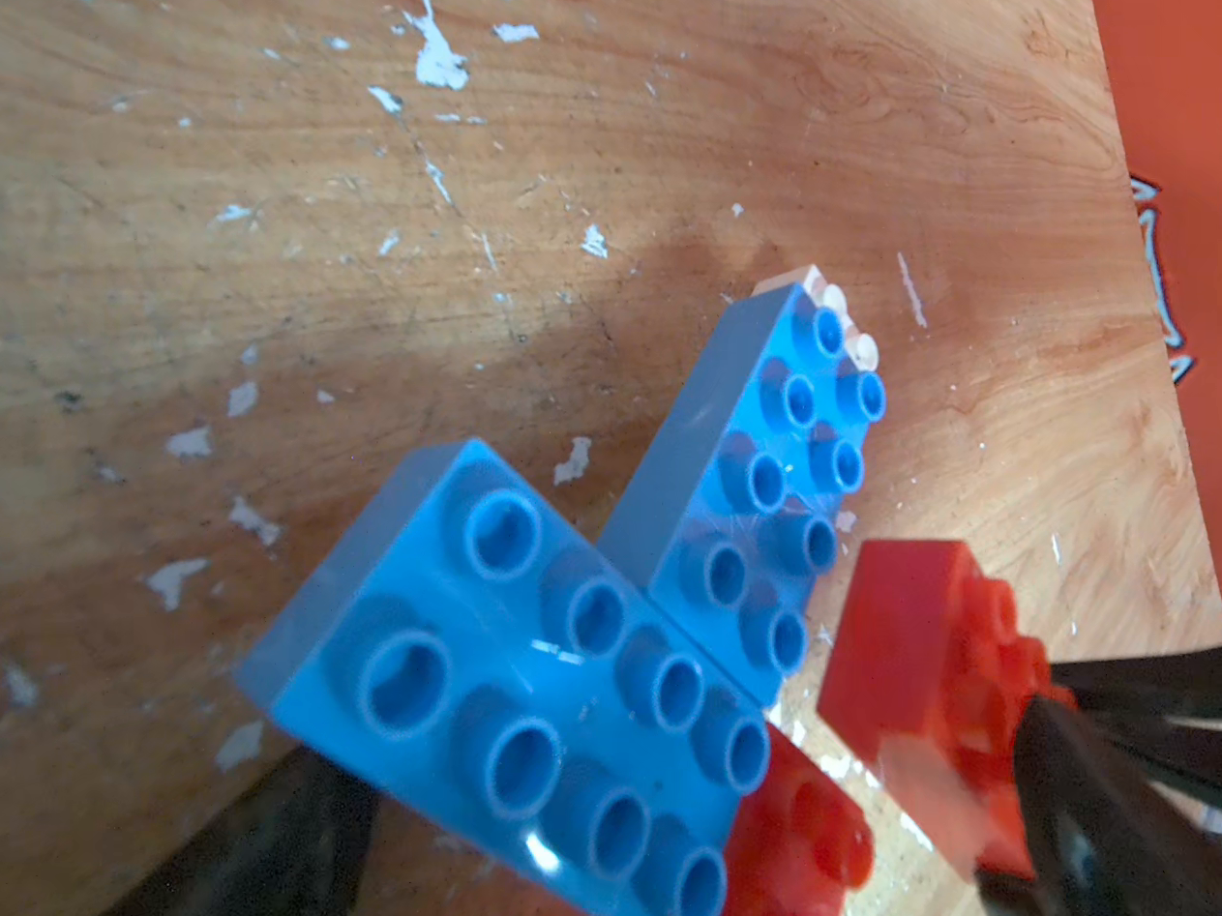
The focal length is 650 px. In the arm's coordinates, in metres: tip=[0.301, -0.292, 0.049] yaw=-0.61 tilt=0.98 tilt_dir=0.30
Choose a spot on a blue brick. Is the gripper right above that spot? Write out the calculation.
Blue brick: at (469, 662)
Going straight down, the gripper lands at: (670, 739)
Gap right in the image ≈ -0.036 m
Gap up in the image ≈ 0.014 m
Image right, in the arm's axes = (cos(yaw), sin(yaw)) = (cos(-0.61), sin(-0.61)) = (0.820, -0.573)
Image up, in the arm's axes = (-sin(yaw), cos(yaw)) = (0.573, 0.820)
Move = gap right * image right + gap up * image up = -0.036 * (0.820, -0.573) + 0.014 * (0.573, 0.820) = (-0.021, 0.032) m
Goal = tip + move = (0.301, -0.292) + (-0.021, 0.032) = (0.280, -0.260) m
Length of the move = sqrt((-0.021)^2 + 0.032^2) = 0.038 m
Lined up (within 0.02 m)? 0.038 >= 0.02, so no
